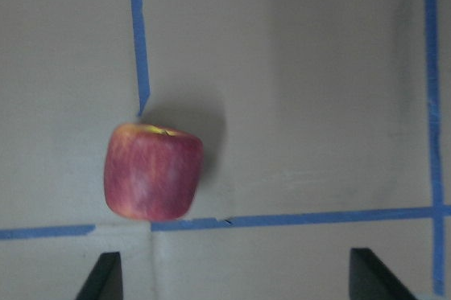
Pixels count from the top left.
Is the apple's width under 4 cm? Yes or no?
No
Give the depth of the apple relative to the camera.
About 28.5 cm
